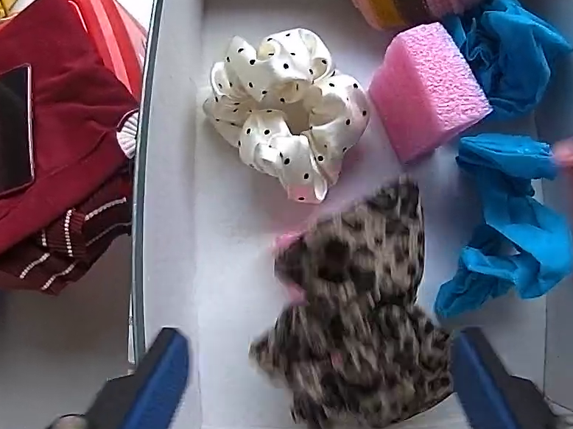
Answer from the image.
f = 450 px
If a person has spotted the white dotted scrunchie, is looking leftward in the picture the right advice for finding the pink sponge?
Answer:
no
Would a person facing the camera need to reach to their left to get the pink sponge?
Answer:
yes
